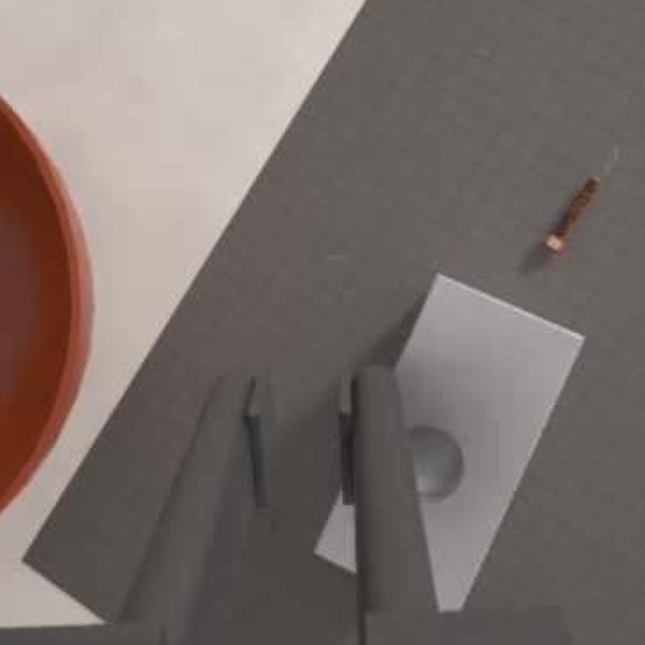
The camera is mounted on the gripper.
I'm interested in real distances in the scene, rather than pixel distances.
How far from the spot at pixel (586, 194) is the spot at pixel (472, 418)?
About 11 cm
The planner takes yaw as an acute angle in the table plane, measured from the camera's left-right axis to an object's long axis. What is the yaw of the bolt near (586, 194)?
About 57°
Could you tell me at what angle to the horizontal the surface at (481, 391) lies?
About 0°
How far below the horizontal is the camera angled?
About 81°
